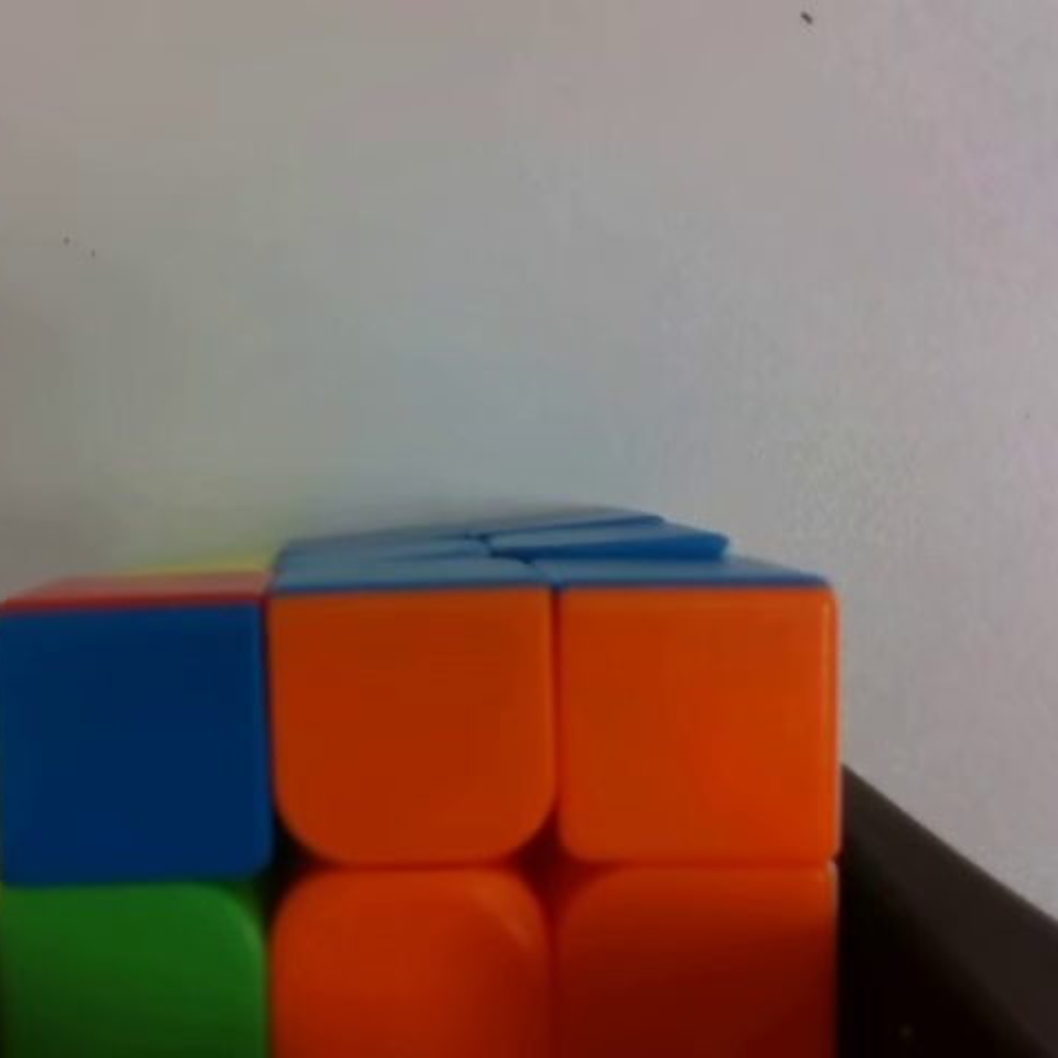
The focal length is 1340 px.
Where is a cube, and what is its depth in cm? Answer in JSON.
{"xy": [417, 794], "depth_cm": 8.5}
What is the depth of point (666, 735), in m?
0.084
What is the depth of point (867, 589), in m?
0.143
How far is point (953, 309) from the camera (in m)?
0.141
